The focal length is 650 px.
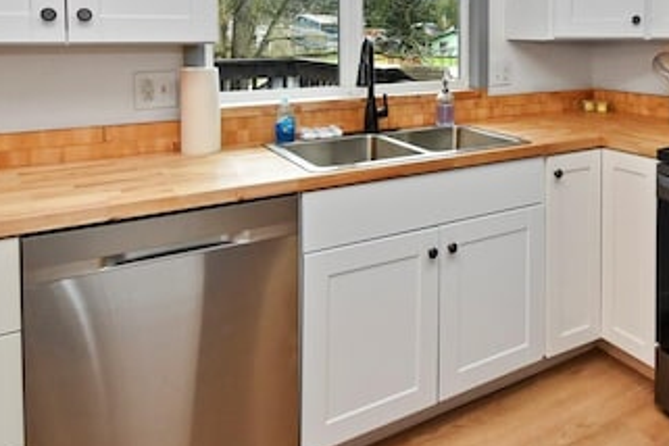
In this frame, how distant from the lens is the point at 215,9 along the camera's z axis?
6.41 ft

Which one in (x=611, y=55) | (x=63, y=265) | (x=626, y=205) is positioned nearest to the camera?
(x=63, y=265)

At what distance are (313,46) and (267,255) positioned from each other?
3.58 feet

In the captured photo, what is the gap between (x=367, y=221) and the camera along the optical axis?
1.91m

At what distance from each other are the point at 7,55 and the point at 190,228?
836mm

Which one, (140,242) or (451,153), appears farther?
(451,153)

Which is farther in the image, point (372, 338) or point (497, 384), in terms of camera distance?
point (497, 384)

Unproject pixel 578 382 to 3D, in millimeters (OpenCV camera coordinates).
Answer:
(922, 602, 2430)

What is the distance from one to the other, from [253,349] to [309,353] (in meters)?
0.18

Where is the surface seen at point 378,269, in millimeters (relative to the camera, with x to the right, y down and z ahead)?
(136, 134, 1967)

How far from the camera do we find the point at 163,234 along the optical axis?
5.41 feet

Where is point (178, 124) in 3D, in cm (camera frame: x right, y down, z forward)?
(-50, -33, 222)

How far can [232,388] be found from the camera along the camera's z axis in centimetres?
181

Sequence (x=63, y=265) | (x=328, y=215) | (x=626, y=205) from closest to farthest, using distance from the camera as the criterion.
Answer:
(x=63, y=265) < (x=328, y=215) < (x=626, y=205)

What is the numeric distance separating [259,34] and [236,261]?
3.52 ft

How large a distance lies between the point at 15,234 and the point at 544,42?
223 cm

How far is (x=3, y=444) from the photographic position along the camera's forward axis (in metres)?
1.61

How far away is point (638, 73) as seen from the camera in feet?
9.02

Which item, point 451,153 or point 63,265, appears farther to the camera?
point 451,153

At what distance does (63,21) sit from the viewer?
1797 millimetres

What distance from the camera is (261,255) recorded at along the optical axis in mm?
1773

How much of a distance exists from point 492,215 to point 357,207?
1.69ft

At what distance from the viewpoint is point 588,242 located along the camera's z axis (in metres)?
2.33
